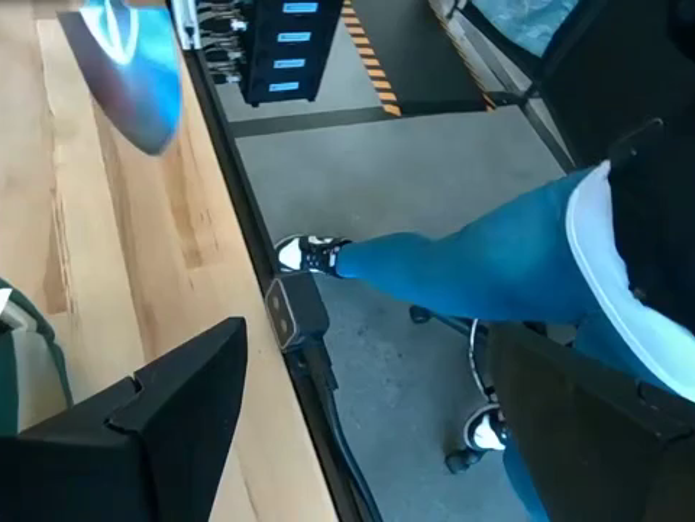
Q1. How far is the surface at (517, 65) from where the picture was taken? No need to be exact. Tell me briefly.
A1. Around 8 ft.

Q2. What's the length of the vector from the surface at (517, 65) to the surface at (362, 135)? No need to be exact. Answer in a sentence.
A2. It's about 3 ft.

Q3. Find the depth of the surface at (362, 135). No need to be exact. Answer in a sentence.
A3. The surface at (362, 135) sits about 6 ft away.

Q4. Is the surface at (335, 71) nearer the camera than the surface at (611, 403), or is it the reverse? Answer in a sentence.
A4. The surface at (611, 403) is nearer.

